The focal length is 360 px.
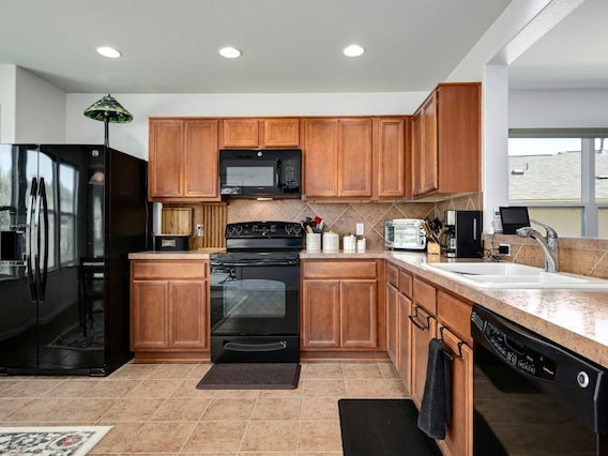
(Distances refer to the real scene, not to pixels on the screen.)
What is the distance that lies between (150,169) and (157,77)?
0.83 m

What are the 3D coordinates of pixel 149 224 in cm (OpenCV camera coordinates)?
(-151, -4, 357)

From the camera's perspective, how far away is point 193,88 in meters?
3.55

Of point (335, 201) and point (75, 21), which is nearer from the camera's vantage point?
point (75, 21)

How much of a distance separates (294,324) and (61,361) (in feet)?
5.94

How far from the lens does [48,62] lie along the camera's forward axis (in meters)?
3.07

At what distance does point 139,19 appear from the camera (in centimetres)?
240

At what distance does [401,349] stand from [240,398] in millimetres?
1133

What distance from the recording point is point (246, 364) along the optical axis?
2.98 meters

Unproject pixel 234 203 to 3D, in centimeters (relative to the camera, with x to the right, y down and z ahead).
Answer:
(-70, -24, 369)

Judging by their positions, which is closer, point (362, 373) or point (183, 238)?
point (362, 373)

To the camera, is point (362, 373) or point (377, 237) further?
point (377, 237)

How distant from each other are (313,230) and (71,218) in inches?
78.2

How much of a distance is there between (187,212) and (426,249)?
231 centimetres

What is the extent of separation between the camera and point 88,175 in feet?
9.28

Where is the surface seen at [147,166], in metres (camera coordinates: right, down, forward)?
(-1.50, -0.59, 3.50)

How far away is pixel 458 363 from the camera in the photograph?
1.42 m

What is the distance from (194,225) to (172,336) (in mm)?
1120

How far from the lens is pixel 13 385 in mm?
2696

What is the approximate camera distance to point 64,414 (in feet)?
7.43

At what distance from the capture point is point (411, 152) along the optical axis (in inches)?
128
